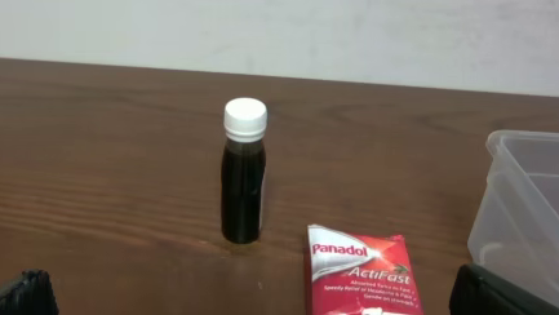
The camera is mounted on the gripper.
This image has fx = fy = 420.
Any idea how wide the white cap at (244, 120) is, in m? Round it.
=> 0.03
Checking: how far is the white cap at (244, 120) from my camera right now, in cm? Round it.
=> 28
